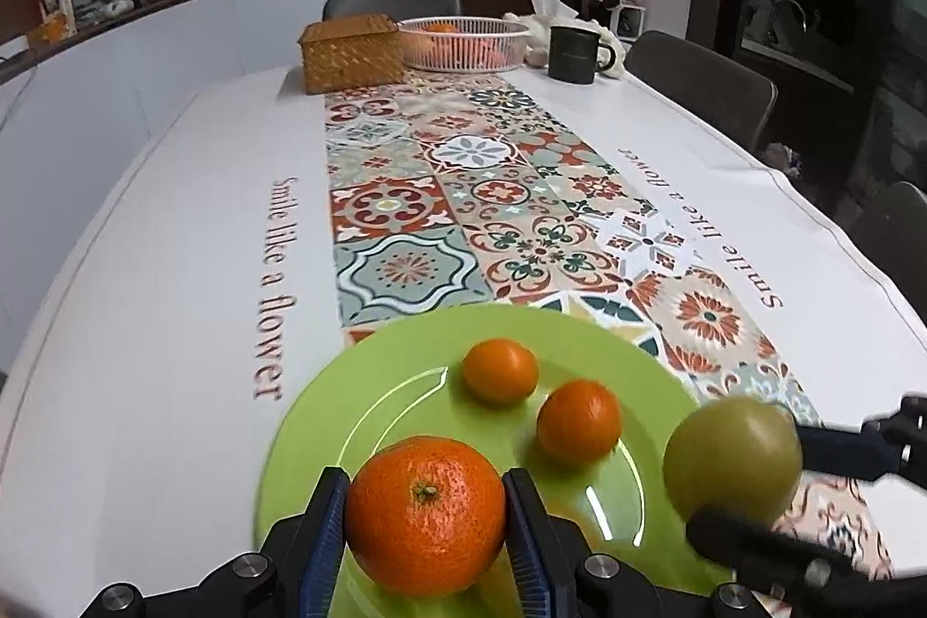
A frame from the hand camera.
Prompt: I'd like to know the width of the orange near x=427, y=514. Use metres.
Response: To fit around the orange near x=427, y=514, the fingers should spread 0.038 m.

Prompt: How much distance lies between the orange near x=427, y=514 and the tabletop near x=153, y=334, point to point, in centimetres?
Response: The distance of the orange near x=427, y=514 from the tabletop near x=153, y=334 is about 27.6 cm.

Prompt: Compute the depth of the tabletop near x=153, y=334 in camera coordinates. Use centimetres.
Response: From where the picture was taken, the tabletop near x=153, y=334 is about 28.7 cm away.

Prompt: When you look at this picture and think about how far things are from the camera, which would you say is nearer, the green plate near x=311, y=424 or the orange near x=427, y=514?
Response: Of the two, the green plate near x=311, y=424 and the orange near x=427, y=514, the one nearest the camera is the orange.

